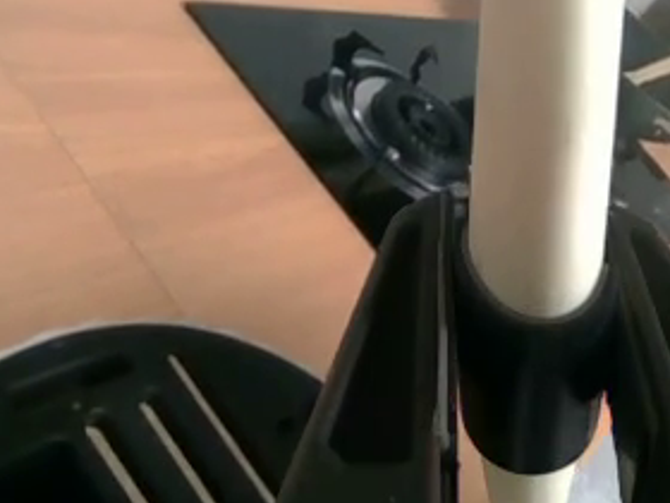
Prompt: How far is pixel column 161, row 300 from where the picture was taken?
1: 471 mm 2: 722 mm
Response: 1

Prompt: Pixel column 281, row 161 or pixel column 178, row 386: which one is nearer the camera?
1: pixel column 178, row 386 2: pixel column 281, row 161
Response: 1

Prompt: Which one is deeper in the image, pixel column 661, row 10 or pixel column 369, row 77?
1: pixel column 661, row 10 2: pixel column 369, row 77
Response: 1

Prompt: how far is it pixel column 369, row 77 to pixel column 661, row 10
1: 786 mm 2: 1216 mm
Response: 2

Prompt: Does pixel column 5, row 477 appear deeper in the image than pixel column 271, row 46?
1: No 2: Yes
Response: 1

